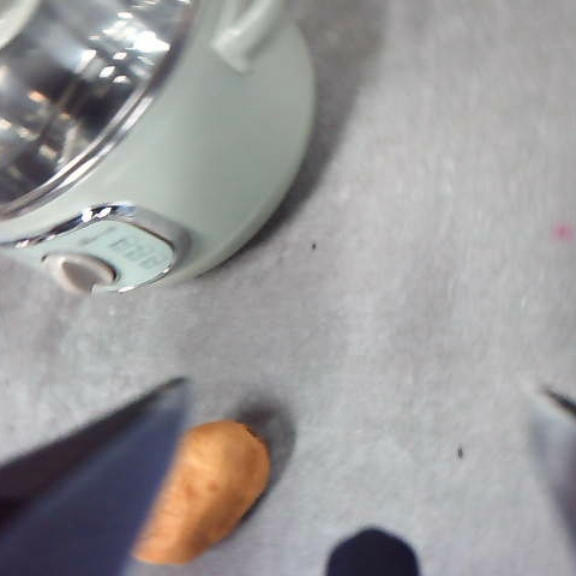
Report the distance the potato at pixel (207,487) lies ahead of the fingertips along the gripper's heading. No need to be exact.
about 119 mm

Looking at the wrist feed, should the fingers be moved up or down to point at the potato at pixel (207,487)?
down

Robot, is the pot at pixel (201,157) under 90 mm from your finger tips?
no

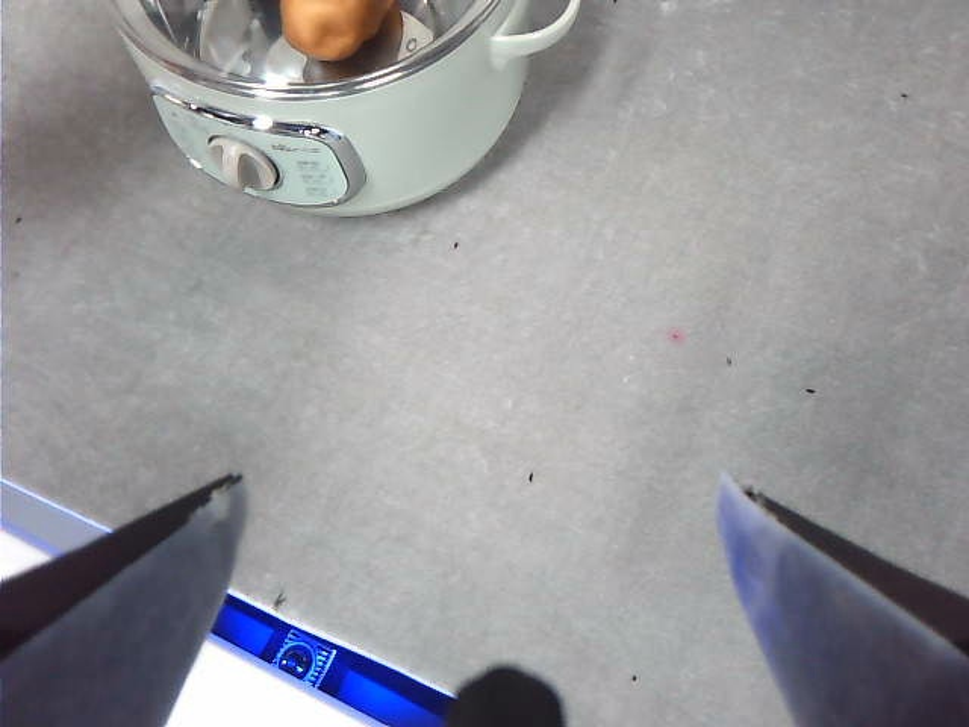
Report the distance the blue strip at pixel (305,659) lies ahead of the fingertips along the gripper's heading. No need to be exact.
about 187 mm

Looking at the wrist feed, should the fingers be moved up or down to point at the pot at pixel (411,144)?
up

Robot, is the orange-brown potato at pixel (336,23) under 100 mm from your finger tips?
no

